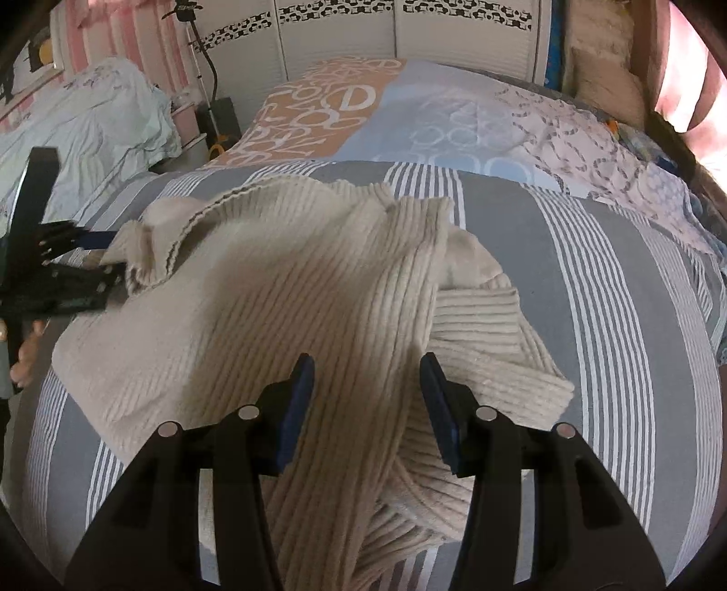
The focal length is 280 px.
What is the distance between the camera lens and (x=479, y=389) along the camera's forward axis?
0.129 metres

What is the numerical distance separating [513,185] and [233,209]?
1.012ft

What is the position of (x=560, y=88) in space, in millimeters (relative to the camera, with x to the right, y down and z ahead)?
(1492, -1539, 1295)

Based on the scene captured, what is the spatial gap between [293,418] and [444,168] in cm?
34.8

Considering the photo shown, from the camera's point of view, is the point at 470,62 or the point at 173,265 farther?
the point at 470,62

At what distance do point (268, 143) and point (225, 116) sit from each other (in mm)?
1746

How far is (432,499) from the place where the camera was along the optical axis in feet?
0.303

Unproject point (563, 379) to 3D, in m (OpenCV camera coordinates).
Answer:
(0.117, 0.051, 0.128)

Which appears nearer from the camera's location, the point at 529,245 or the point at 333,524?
the point at 333,524

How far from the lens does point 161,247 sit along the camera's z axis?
192 millimetres

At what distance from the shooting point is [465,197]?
0.267 meters

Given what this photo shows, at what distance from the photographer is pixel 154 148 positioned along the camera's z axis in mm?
1206

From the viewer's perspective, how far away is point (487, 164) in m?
0.434

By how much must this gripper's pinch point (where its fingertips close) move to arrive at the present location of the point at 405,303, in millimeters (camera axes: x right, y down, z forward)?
(21, -31, 16)

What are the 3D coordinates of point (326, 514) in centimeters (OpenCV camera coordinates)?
(-1.5, 9.1, 8.7)

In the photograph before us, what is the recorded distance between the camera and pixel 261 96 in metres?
1.936

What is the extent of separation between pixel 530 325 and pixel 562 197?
247 mm

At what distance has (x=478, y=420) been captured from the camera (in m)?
0.072

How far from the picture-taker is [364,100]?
2.914 feet

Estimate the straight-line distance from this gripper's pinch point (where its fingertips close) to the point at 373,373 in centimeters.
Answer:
0.5

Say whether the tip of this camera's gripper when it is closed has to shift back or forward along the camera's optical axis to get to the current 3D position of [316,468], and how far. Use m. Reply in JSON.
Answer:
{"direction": "back", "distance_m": 0.029}

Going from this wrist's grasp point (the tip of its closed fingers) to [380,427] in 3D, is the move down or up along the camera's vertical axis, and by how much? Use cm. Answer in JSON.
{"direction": "down", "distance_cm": 2.1}

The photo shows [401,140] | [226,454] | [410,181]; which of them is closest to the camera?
[226,454]

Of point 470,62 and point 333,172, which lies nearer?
point 333,172

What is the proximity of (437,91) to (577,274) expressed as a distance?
3.306 ft

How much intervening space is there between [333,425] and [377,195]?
0.208 m

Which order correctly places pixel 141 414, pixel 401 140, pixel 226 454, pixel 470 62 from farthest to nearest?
1. pixel 470 62
2. pixel 401 140
3. pixel 141 414
4. pixel 226 454
